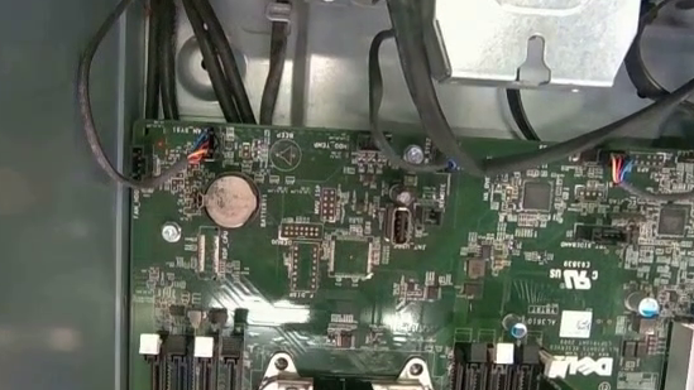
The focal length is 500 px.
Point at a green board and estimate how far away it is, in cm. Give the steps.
Position in the image: (363, 265)
Edge pixels: (132, 296), (672, 320)
Size in the image = √((672 - 132)² + (320 - 296)²) = 541 px
Physical size ≈ 23.0 cm
Depth = focal length · physical size / size in the image = 500 · 23.0 / 541 = 21.3 cm
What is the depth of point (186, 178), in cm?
20.2
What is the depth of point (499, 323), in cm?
21.1
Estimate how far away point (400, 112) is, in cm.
21.2
